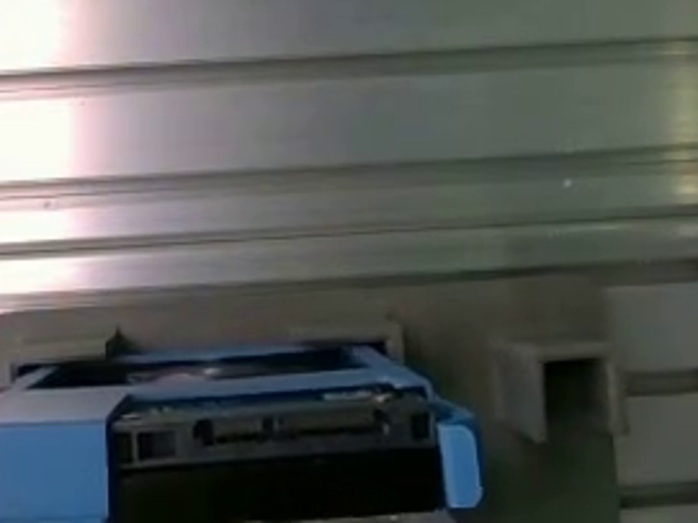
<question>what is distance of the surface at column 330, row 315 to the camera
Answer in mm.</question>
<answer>361 mm</answer>
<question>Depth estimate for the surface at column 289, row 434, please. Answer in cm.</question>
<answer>21.0 cm</answer>
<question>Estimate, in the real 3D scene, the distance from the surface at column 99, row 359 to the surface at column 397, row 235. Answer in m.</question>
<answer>0.114 m</answer>
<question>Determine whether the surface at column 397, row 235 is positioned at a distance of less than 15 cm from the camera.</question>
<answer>no</answer>
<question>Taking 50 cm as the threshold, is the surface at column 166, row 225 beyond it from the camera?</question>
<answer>no</answer>
